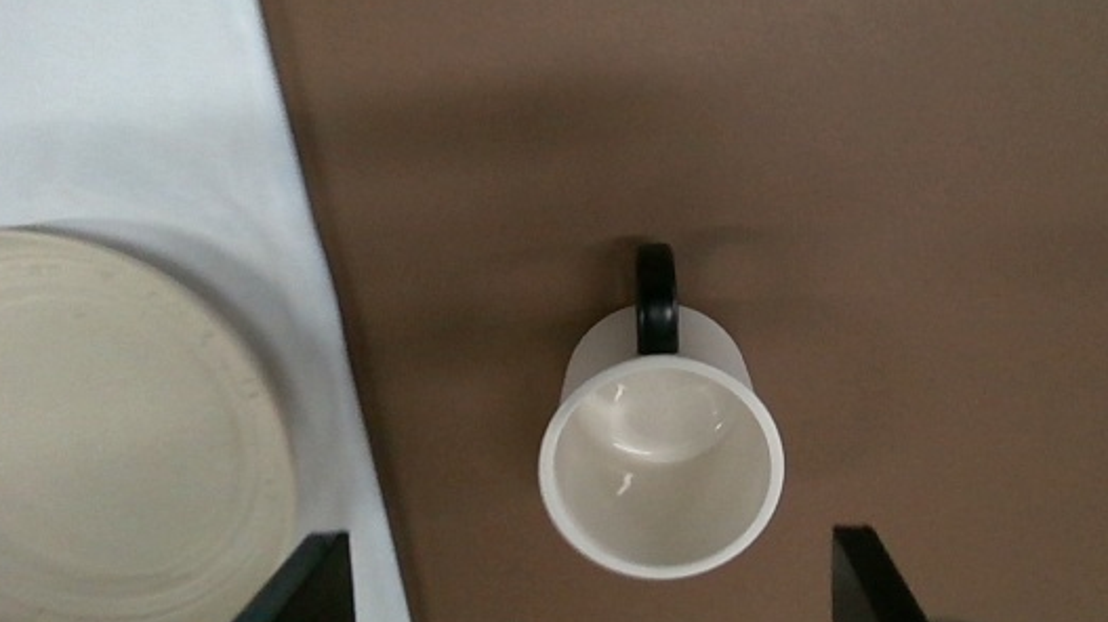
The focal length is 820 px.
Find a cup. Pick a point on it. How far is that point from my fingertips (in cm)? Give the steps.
Where the fingertips would meet: pixel (593, 543), depth ≈ 16.4 cm
Cup: pixel (663, 463), depth ≈ 40.1 cm
Ahead = object depth - fingertip depth = 40.1 - 16.4 = 23.7 cm
Right of the fingertips ≈ 1.9 cm
Down from the fingertips ≈ 4.7 cm
Total distance = √(ahead² + right² + down²) = √(23.7² + 1.9² + 4.7²) = 24.2 cm
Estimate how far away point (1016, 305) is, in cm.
39.1
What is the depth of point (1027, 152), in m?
0.37
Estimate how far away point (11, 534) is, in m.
0.40
